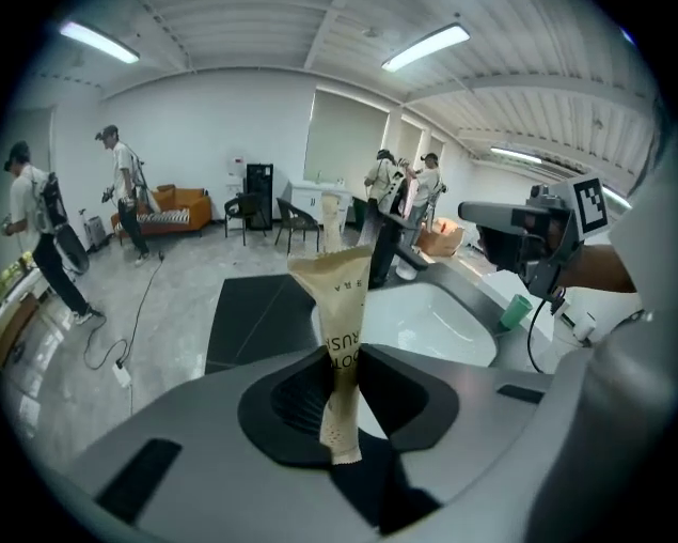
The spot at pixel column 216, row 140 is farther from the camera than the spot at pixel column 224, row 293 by 1.36 m.
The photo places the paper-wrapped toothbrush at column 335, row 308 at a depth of 0.09 m.
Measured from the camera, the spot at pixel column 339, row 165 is 2.69 m away.
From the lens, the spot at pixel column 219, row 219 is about 2.35 m away.
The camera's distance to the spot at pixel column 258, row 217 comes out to 2.31 m.
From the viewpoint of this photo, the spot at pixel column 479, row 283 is 1.06 m away.
